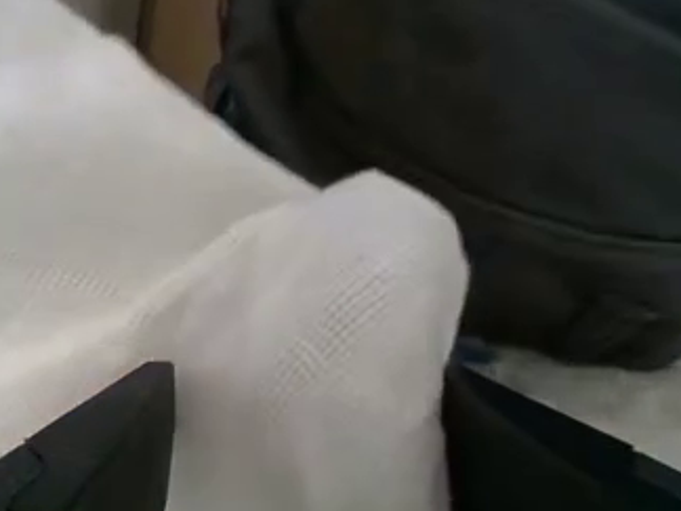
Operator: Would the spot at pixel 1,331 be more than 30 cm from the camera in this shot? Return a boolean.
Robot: False
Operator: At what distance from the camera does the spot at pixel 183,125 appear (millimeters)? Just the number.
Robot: 130
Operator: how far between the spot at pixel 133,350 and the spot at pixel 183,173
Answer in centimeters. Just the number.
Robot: 3.9
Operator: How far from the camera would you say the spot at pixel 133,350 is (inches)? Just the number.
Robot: 4.1
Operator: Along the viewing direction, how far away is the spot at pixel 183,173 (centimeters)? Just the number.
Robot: 12.8
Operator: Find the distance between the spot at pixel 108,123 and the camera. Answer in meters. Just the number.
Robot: 0.128
